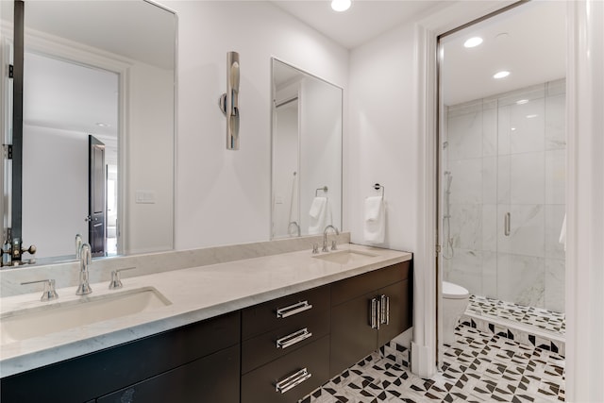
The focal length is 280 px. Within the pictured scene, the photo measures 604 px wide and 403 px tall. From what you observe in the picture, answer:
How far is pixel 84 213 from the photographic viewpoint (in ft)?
3.93

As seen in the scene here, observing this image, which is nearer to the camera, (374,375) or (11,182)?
(11,182)

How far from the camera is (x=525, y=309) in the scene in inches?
114

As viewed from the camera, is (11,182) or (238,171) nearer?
(11,182)

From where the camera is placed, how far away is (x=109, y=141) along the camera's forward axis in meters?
1.25

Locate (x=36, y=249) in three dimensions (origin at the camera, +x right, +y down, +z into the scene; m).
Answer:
(-1.05, 0.19, 1.09)

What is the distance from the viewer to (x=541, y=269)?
2.90 m

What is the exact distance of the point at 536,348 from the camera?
219 cm

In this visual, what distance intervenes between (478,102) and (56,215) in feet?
13.2

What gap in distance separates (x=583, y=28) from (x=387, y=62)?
1088mm

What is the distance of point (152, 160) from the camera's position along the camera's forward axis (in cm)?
136

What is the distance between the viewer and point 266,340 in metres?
1.11

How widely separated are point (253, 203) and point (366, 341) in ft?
3.46

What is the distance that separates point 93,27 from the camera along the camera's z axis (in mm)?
1227

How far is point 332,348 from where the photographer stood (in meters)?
1.39

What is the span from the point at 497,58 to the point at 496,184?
56.9 inches

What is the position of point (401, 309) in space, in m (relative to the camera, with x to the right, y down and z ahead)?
(0.66, 0.72, 1.83)

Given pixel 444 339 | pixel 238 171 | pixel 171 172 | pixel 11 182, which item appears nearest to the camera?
pixel 11 182

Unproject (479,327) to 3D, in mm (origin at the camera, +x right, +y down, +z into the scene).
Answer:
(1639, 1156, 2539)

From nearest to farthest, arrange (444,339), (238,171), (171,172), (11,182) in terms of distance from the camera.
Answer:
(11,182) → (171,172) → (238,171) → (444,339)

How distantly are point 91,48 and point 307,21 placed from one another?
4.54 ft

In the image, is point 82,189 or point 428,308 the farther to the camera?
point 428,308

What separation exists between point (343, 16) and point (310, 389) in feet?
7.47
